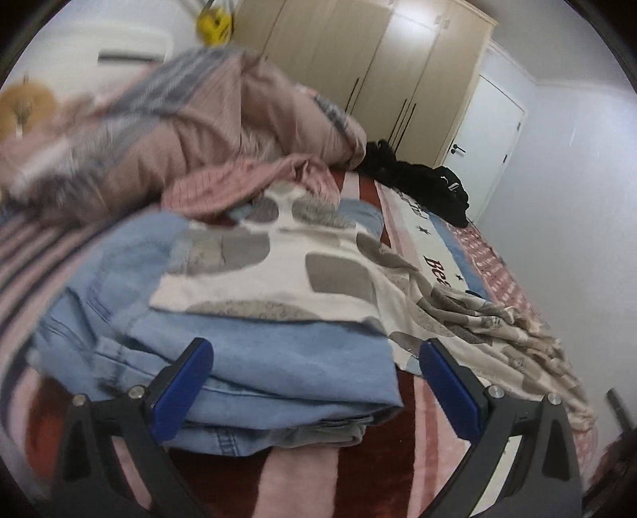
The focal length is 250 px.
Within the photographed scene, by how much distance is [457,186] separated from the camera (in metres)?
0.921

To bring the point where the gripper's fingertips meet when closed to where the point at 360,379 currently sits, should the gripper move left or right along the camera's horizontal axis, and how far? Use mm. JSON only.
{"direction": "right", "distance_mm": 28}

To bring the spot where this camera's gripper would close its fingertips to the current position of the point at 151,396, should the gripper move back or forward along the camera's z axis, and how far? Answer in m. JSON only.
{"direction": "back", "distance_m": 0.070}

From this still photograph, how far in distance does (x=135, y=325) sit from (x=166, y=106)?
1.413ft

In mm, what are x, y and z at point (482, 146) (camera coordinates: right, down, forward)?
(1887, -1383, 2043)

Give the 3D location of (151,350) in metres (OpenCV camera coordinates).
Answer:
(-0.101, 0.050, 0.118)

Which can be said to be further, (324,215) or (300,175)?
(300,175)

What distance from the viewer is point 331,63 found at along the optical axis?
4.597 feet

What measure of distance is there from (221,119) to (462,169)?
9.018 ft

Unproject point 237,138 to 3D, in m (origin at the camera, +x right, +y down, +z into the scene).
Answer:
(-0.178, -0.292, 0.474)

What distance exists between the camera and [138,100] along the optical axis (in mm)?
295

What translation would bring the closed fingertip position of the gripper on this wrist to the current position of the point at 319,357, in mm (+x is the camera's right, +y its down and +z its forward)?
(2, 22, 19)

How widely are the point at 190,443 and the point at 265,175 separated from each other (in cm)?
44.8

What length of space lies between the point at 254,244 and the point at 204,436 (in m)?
0.160

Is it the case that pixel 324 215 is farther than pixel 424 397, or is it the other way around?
pixel 324 215

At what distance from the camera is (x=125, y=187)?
0.296 m

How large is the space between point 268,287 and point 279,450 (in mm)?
131

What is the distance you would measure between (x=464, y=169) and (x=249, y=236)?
9.494ft

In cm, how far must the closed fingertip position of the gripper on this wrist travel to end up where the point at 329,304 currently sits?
5.0

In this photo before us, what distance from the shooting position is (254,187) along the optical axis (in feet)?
1.401

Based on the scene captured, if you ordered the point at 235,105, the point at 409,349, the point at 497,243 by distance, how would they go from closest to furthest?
the point at 409,349 → the point at 235,105 → the point at 497,243

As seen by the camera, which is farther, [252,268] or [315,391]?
[252,268]

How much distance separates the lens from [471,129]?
1957 mm

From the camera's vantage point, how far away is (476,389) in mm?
67

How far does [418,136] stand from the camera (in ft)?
5.541

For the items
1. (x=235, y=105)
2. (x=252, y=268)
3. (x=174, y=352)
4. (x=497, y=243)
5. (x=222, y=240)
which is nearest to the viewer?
(x=174, y=352)

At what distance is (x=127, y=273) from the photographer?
6.43 inches
